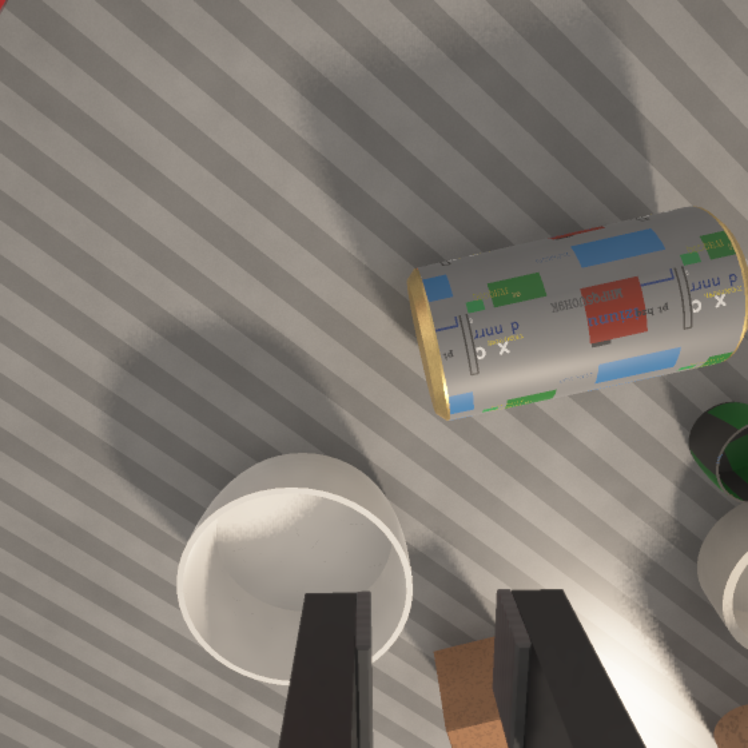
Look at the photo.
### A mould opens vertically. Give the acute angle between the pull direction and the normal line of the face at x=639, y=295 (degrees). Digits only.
17

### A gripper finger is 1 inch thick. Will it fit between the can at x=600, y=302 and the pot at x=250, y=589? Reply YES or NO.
YES

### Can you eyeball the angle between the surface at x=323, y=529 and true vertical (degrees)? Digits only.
90

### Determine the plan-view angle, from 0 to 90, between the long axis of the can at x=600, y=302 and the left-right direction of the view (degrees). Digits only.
13

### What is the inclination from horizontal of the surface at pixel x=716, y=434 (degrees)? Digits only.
86

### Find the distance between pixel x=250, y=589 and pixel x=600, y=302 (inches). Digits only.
9

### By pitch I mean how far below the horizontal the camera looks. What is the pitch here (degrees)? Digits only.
72

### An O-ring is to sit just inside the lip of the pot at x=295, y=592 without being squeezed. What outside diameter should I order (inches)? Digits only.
4

